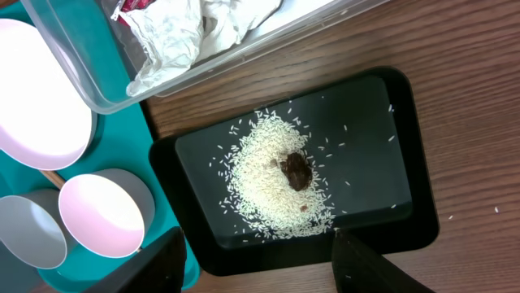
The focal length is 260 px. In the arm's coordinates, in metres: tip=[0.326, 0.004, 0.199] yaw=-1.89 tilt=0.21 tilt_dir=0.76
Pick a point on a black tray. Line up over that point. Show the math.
Black tray: at (379, 163)
Where the gripper would land: (293, 117)
Offset right in the image ≈ 0.095 m
Offset up in the image ≈ -0.045 m
Image right, in the arm's axes = (cos(yaw), sin(yaw)) = (cos(-1.89), sin(-1.89)) = (-0.314, -0.949)
Image up, in the arm's axes = (-sin(yaw), cos(yaw)) = (0.949, -0.314)
Move = offset right × image right + offset up × image up = 0.095 × (-0.314, -0.949) + (-0.045) × (0.949, -0.314) = (-0.073, -0.076) m
Goal = tip + move = (0.326, 0.004) + (-0.073, -0.076) = (0.253, -0.072) m
Length of the move = √((-0.073)² + (-0.076)²) = 0.105 m
Lined up before the move (within 0.02 m)? 0.105 ≥ 0.02, so no
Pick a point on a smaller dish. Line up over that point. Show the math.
Smaller dish: at (106, 202)
Where the gripper would land: (293, 117)
Offset right in the image ≈ -0.238 m
Offset up in the image ≈ -0.120 m
Image right, in the arm's axes = (cos(yaw), sin(yaw)) = (cos(-1.89), sin(-1.89)) = (-0.314, -0.949)
Image up, in the arm's axes = (-sin(yaw), cos(yaw)) = (0.949, -0.314)
Move = offset right × image right + offset up × image up = -0.238 × (-0.314, -0.949) + (-0.120) × (0.949, -0.314) = (-0.039, 0.264) m
Goal = tip + move = (0.326, 0.004) + (-0.039, 0.264) = (0.287, 0.268) m
Length of the move = √((-0.039)² + 0.264²) = 0.267 m
Lined up before the move (within 0.02 m)? 0.267 ≥ 0.02, so no
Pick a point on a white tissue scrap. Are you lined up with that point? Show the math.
White tissue scrap: at (165, 24)
Where the gripper would land: (293, 117)
Offset right in the image ≈ -0.114 m
Offset up in the image ≈ 0.090 m
Image right, in the arm's axes = (cos(yaw), sin(yaw)) = (cos(-1.89), sin(-1.89)) = (-0.314, -0.949)
Image up, in the arm's axes = (-sin(yaw), cos(yaw)) = (0.949, -0.314)
Move = offset right × image right + offset up × image up = -0.114 × (-0.314, -0.949) + 0.090 × (0.949, -0.314) = (0.121, 0.080) m
Goal = tip + move = (0.326, 0.004) + (0.121, 0.080) = (0.447, 0.084) m
Length of the move = √(0.121² + 0.080²) = 0.145 m
Lined up (within 0.02 m)? 0.145 ≥ 0.02, so no
